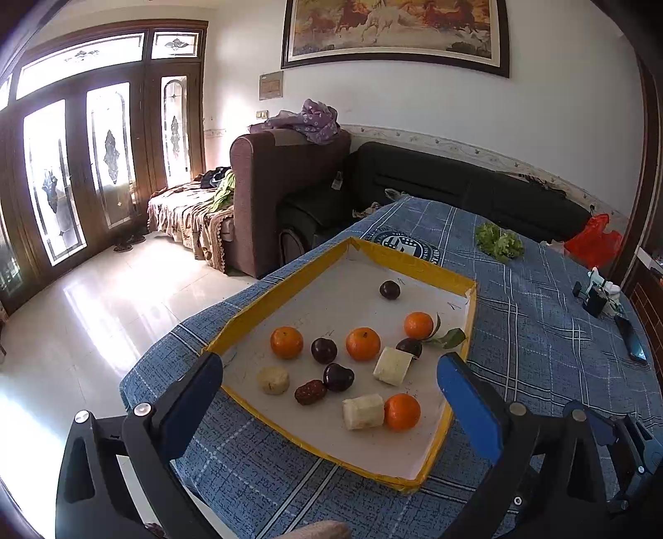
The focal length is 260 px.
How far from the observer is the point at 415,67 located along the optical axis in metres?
1.279

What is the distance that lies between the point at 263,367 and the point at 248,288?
0.141m

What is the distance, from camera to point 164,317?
1.321 metres

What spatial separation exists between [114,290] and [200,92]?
100.11 inches

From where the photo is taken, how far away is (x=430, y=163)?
4.781 ft

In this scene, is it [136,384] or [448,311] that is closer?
[136,384]

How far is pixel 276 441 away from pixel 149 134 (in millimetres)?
3171

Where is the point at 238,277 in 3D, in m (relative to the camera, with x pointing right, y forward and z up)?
(-0.634, 1.684, 0.008)

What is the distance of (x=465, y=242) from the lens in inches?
22.12

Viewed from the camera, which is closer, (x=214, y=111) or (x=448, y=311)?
(x=448, y=311)

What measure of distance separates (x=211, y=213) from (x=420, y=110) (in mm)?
1655

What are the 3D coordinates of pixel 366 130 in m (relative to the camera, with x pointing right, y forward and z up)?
(0.281, 1.741, 1.159)

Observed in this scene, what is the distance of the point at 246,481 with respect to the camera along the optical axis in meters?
0.147

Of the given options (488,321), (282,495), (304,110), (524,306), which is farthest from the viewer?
(304,110)

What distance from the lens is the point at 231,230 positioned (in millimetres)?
1512

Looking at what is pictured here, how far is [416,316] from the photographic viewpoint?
0.296 metres

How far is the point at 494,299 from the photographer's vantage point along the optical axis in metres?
0.375

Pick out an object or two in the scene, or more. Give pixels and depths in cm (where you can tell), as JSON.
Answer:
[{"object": "yellow-rimmed white tray", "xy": [289, 277], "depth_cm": 32.4}, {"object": "phone", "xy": [632, 339]}, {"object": "red bag", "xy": [595, 240]}, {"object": "red date", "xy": [310, 392], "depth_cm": 21.9}]
